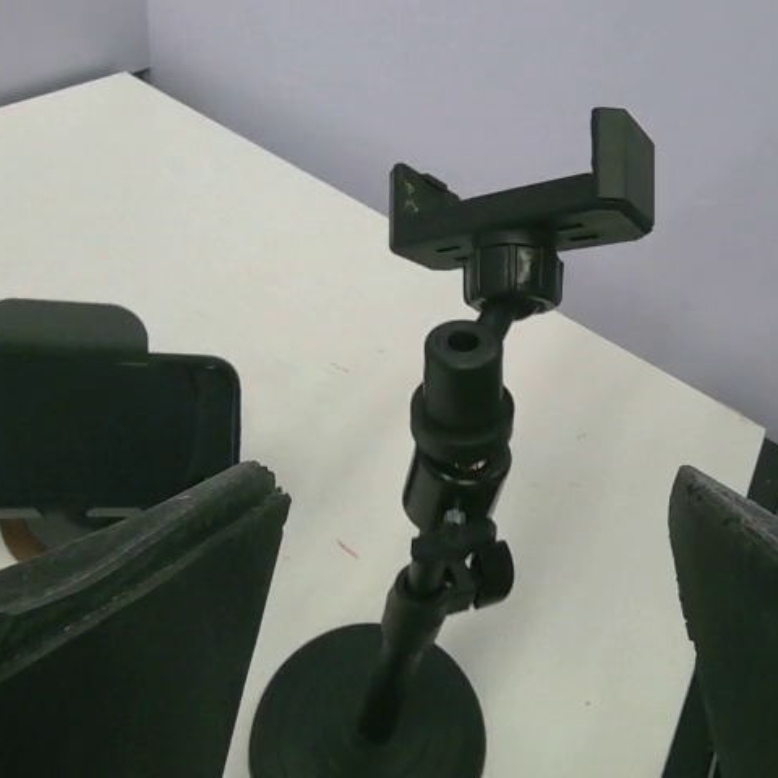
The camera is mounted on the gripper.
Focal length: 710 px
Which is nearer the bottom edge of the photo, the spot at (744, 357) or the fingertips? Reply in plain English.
The fingertips are nearer the bottom of the photo than the spot at (744, 357).
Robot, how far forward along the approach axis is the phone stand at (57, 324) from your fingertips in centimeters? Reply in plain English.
Only counting the approach direction, the phone stand at (57, 324) is forward of the fingertip plane by 13.4 centimetres.
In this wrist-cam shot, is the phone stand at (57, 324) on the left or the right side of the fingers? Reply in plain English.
Relative to the gripper, the phone stand at (57, 324) is on the left.
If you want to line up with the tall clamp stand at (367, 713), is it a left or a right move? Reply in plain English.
The lateral correction needed for the tall clamp stand at (367, 713) is to the left.
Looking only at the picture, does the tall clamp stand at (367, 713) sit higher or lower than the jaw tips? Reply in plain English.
The tall clamp stand at (367, 713) is lower in the picture.
